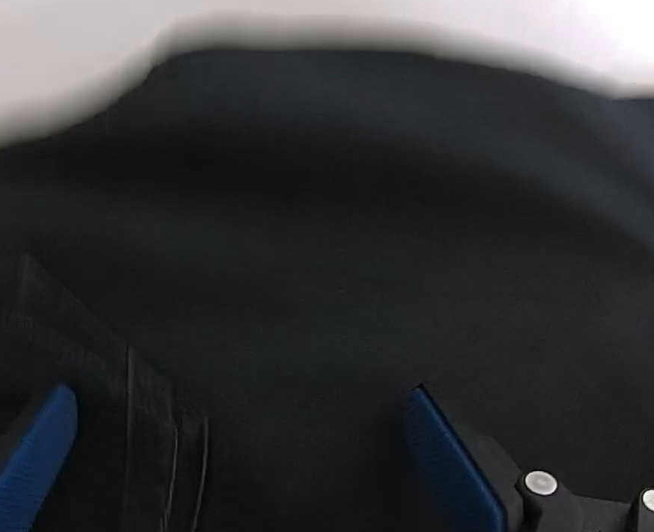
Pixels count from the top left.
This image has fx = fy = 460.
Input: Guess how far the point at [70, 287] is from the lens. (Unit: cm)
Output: About 11.6 cm.
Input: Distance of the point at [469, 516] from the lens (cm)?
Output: 8.2 cm.
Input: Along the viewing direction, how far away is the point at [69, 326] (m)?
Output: Estimated at 0.112 m.
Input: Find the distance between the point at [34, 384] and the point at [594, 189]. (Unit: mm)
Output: Straight line: 213 mm.
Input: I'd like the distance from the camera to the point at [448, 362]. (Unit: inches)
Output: Its depth is about 5.1 in.
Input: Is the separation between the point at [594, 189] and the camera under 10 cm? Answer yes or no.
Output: No
